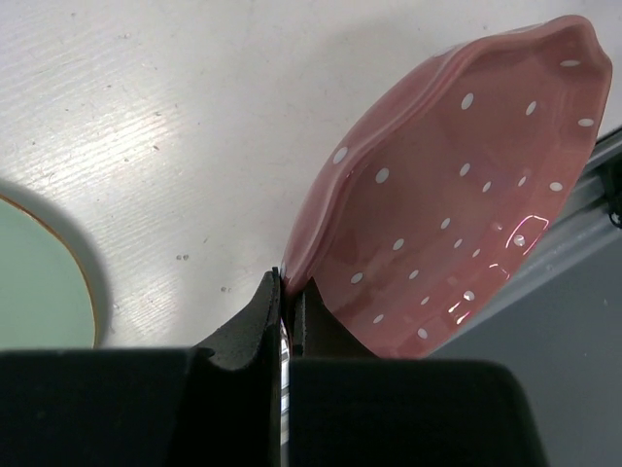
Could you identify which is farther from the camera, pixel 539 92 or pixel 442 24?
pixel 442 24

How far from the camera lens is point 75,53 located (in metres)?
0.256

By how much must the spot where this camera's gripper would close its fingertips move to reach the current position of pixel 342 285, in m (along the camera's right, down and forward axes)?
(0.020, 0.004, 0.017)

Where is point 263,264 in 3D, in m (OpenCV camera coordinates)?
(-0.037, 0.023, 0.308)

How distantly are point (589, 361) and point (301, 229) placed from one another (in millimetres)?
424

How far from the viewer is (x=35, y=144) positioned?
0.853 feet

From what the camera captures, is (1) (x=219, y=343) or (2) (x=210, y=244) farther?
(2) (x=210, y=244)

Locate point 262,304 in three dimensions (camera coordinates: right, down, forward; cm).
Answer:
(-1.3, 1.9, 10.8)

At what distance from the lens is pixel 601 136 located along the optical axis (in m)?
0.358

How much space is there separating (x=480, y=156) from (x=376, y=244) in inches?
2.57

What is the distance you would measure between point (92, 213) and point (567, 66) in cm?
29.3

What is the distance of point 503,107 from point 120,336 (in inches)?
11.65

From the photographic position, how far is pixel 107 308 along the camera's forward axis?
288mm

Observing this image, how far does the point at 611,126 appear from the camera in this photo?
1.181 feet

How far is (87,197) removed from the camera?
0.272 meters

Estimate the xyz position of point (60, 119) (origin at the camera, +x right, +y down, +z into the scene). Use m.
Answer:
(-0.173, -0.081, 0.261)

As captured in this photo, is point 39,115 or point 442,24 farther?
point 442,24

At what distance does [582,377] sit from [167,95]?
481mm

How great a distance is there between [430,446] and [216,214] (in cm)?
27.9

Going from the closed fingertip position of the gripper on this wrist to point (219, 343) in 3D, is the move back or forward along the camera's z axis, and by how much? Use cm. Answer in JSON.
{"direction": "back", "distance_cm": 6.8}

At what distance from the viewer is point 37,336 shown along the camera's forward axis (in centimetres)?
27.9

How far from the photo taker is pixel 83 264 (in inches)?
10.99

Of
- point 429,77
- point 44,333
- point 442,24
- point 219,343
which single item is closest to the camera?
point 219,343

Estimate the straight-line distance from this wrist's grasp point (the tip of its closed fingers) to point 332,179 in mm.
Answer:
50

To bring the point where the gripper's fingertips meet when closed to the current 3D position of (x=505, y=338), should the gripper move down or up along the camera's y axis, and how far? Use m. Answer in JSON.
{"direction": "down", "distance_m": 0.082}

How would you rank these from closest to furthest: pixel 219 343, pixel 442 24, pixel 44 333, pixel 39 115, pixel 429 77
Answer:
1. pixel 219 343
2. pixel 429 77
3. pixel 39 115
4. pixel 44 333
5. pixel 442 24

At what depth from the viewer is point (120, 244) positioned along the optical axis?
28.2 cm
